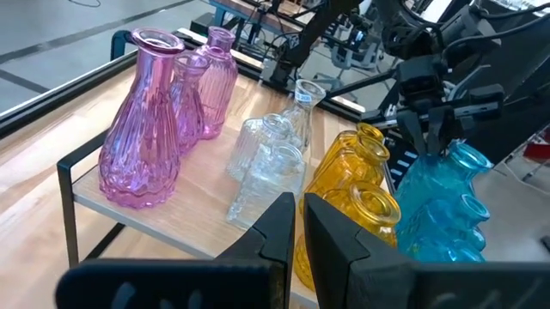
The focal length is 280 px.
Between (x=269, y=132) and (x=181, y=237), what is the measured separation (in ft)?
0.425

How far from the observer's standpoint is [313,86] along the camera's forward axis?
0.338 m

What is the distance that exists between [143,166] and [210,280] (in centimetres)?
22.1

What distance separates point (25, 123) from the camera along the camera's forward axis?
44.7 cm

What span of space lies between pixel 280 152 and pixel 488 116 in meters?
0.311

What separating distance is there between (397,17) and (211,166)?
16.24 inches

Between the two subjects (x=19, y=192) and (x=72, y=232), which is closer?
(x=72, y=232)

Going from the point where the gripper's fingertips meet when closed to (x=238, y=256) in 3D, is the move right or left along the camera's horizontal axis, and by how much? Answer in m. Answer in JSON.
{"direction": "left", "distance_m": 0.018}

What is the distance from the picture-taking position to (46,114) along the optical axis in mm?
480

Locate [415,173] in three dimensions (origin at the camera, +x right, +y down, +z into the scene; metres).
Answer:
(0.168, 0.021, 0.336)

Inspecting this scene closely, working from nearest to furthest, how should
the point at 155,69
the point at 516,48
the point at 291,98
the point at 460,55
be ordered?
the point at 155,69 < the point at 460,55 < the point at 291,98 < the point at 516,48

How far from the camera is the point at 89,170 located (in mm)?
259

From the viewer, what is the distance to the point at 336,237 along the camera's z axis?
2.74 inches

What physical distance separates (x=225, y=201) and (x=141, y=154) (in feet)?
0.330

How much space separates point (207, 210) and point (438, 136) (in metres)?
0.320

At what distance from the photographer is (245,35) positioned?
2995mm

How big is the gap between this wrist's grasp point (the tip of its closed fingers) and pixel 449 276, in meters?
0.075

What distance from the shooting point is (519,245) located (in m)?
2.553

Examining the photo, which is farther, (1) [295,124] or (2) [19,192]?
(2) [19,192]

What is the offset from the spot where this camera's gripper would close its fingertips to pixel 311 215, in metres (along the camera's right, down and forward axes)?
(0.001, 0.000, -0.021)

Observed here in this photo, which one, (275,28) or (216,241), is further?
(275,28)

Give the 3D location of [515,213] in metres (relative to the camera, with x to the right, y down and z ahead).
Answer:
(2.646, 0.627, 3.054)

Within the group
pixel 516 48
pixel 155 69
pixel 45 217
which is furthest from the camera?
pixel 516 48

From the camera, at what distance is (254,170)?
254 millimetres

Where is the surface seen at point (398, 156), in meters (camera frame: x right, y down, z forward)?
(0.437, -0.001, 0.998)

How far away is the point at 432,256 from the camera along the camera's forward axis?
0.247 metres

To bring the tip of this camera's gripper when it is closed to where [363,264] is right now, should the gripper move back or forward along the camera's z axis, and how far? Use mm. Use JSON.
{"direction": "back", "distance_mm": 53}
